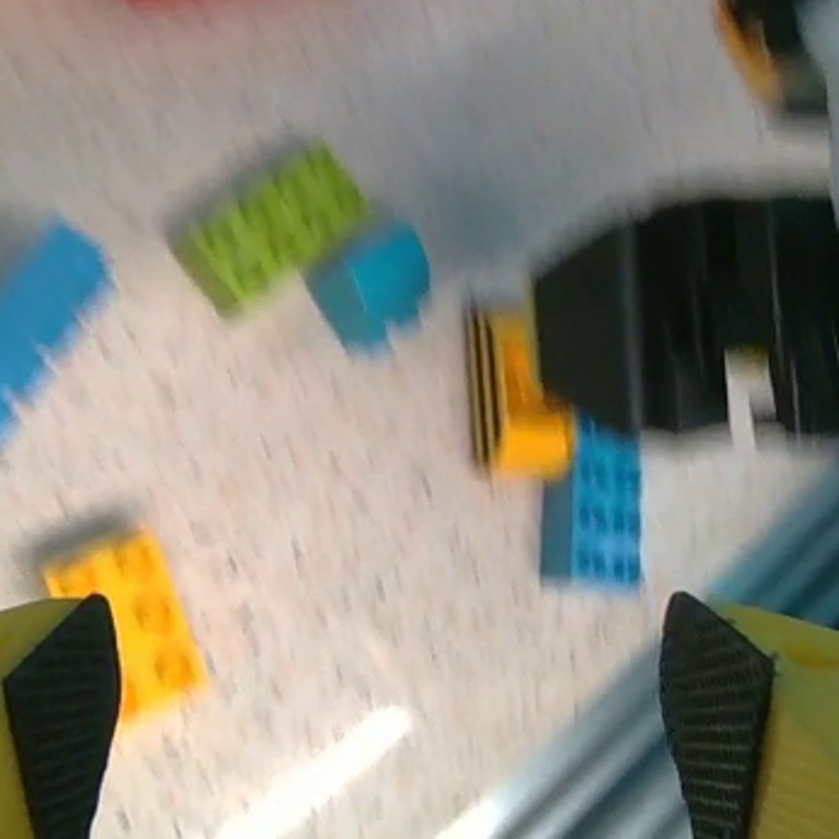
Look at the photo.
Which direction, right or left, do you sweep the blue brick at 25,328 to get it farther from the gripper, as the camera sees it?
left

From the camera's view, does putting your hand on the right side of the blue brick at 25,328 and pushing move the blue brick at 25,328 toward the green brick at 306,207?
no

